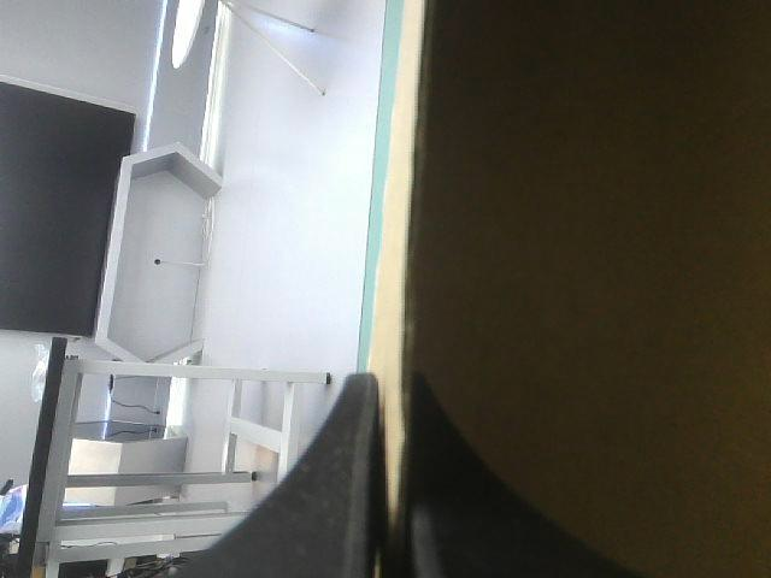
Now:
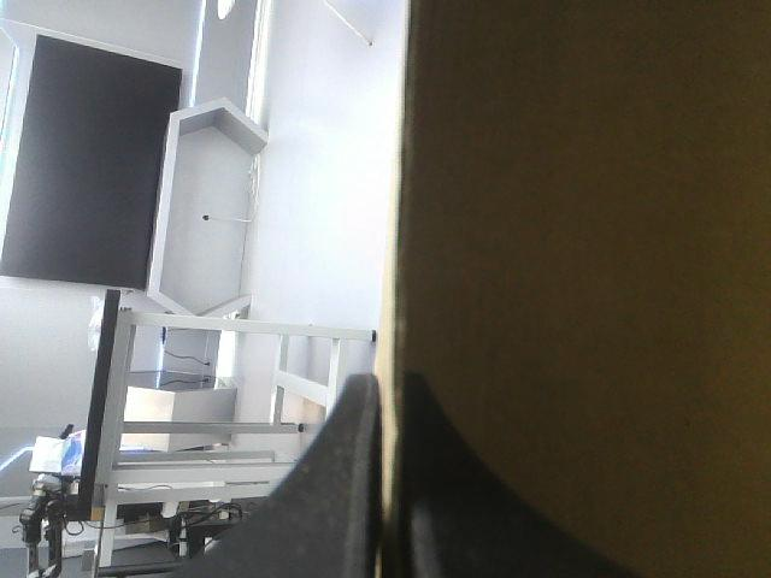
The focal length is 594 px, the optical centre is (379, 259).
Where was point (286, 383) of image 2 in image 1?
[239, 430]
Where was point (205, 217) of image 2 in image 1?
[156, 261]
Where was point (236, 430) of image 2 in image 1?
[187, 481]
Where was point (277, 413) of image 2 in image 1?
[229, 462]
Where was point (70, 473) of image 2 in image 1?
[9, 531]
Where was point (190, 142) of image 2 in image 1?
[143, 186]
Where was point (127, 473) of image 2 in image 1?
[70, 530]
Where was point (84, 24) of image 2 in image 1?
[35, 70]
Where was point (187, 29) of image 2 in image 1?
[141, 75]
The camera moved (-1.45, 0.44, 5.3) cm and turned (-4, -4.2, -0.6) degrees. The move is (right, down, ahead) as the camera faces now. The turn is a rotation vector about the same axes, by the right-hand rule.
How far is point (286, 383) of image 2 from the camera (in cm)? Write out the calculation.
Same point in image 1: (239, 430)
Lens distortion: small
Corrected for the turn = (239, 430) rotated by (4, 4.2, 0.6) degrees = (285, 383)
Parallax in x = 285 - 286 = -1 px, too small to triangulate
Depth by eye ≈ 341.7 cm
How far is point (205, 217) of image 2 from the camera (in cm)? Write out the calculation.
Same point in image 1: (156, 261)
Lens distortion: small
Corrected for the turn = (156, 261) rotated by (4, 4.2, 0.6) degrees = (204, 218)
Parallax in x = 204 - 205 = -1 px, too small to triangulate
Depth by eye ≈ 542.3 cm
